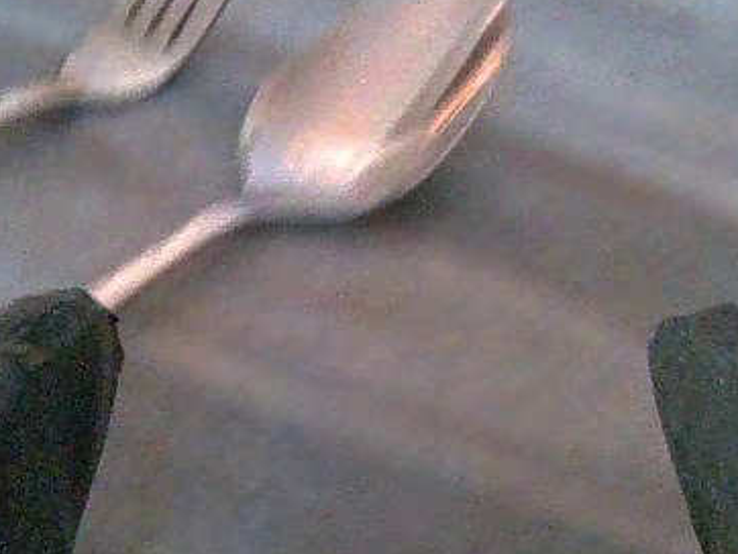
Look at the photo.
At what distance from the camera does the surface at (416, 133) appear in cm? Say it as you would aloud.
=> Fifteen centimetres
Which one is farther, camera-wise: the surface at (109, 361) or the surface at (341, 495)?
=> The surface at (341, 495)
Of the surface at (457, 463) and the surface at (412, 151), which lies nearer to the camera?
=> The surface at (457, 463)
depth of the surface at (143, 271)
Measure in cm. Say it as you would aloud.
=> Fourteen centimetres
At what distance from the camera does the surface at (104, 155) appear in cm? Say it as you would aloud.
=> Sixteen centimetres
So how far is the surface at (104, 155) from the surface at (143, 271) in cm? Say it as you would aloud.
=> Three centimetres
